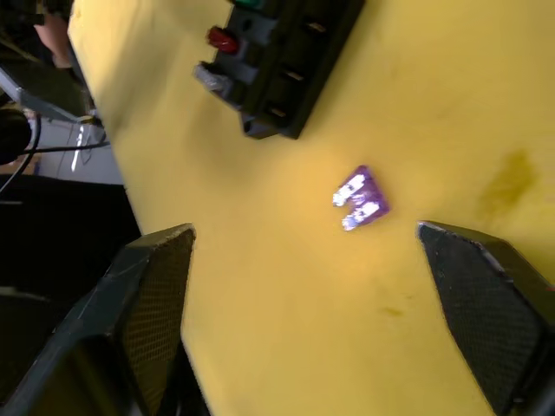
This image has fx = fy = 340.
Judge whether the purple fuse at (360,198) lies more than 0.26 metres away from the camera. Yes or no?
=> no
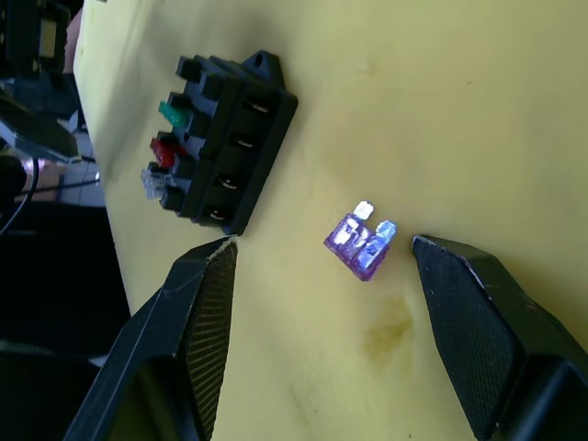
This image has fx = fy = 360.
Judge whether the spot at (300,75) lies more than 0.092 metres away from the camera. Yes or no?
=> yes
